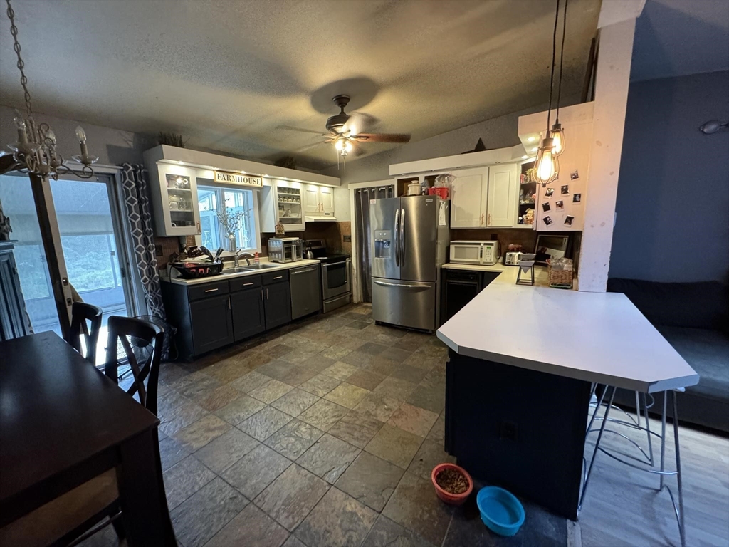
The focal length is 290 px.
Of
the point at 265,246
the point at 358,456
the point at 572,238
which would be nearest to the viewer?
the point at 358,456

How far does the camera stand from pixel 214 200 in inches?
149

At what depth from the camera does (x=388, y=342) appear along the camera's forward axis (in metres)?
3.48

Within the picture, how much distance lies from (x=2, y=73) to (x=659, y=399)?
4.88 meters

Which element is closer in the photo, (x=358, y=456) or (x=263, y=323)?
(x=358, y=456)

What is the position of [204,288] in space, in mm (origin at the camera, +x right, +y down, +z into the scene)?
(-1684, 161, 3008)

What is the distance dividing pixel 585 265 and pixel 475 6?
1.86 meters

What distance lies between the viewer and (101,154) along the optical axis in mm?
2717

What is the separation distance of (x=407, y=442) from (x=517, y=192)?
2.98m

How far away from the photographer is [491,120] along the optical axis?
3.75 metres

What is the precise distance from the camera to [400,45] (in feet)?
6.93

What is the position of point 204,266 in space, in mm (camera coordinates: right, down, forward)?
(-1738, -81, 3105)

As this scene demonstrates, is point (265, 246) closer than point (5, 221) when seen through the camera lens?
No

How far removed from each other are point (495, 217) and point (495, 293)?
5.71 feet

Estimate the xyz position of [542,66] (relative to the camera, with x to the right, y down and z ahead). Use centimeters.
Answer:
(160, -186, 257)

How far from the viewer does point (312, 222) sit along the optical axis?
5078 millimetres

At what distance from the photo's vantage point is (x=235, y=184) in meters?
3.75

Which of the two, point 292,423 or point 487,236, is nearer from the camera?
point 292,423

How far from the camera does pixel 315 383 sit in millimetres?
2602

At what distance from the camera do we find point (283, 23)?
1.78 meters

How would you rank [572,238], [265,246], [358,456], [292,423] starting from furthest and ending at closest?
[265,246] > [572,238] > [292,423] > [358,456]

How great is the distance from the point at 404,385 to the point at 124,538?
1.92 metres

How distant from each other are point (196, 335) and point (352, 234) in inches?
112
